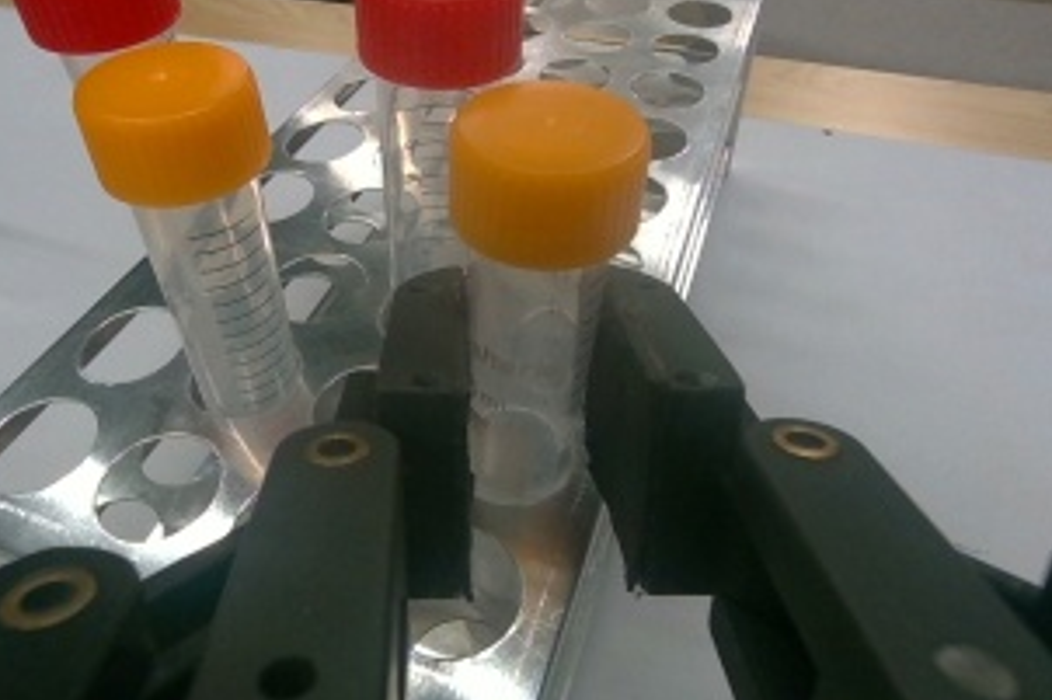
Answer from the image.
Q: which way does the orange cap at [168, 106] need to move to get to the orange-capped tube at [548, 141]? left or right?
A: Right
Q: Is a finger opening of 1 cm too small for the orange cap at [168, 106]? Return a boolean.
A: True
